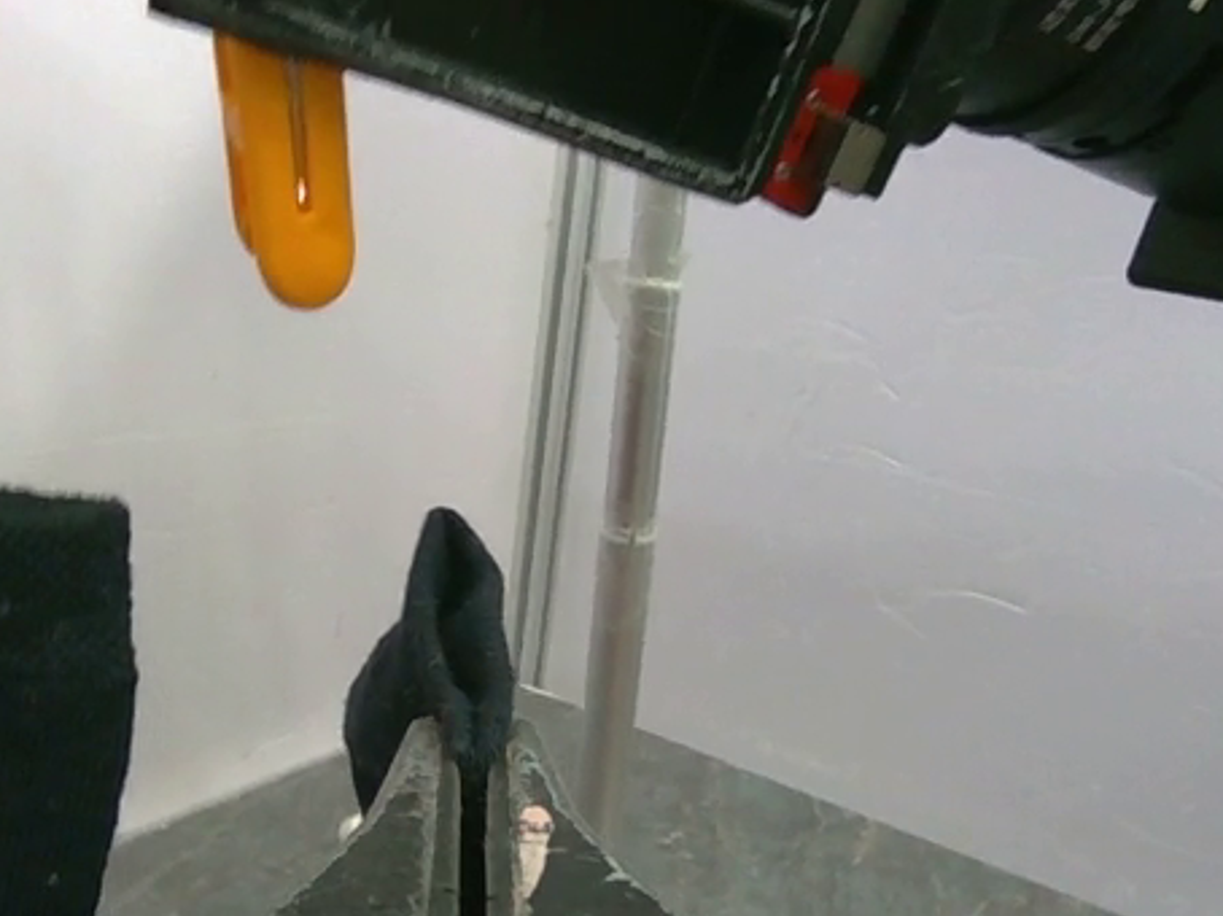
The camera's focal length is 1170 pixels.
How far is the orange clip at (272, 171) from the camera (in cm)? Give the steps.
Real size ≈ 1.6 cm
Opposite edges: (229, 174), (345, 167)
Size in the image = √((345 − 229)² + (174 − 167)²) = 116 px
Distance from the camera = focal length × real size ÷ size in the image = 1170 × 1.6 ÷ 116 = 16.1 cm
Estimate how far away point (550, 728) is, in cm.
90.7
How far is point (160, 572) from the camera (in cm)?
70.1
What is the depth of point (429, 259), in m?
0.81
